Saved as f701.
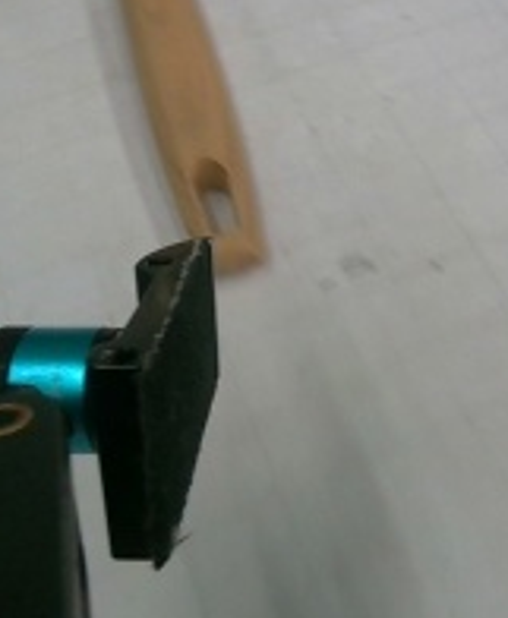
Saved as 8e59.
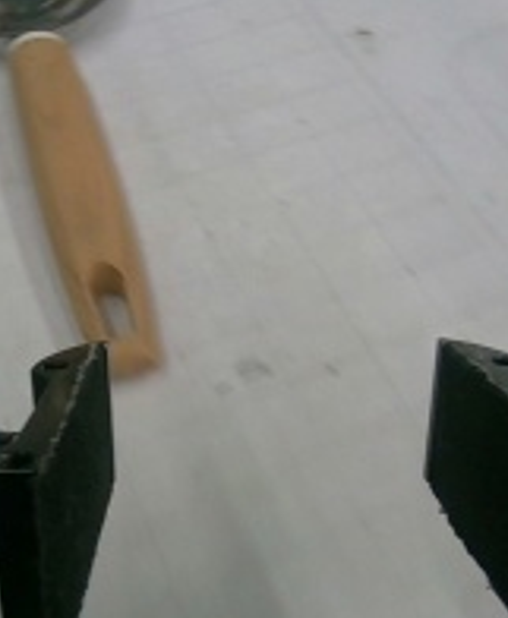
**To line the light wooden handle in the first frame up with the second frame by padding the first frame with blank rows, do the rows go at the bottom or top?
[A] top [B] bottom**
A

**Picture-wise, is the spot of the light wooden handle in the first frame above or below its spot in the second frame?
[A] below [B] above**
B

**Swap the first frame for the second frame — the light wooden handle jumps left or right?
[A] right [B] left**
B

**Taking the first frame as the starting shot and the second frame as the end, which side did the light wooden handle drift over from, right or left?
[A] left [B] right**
B

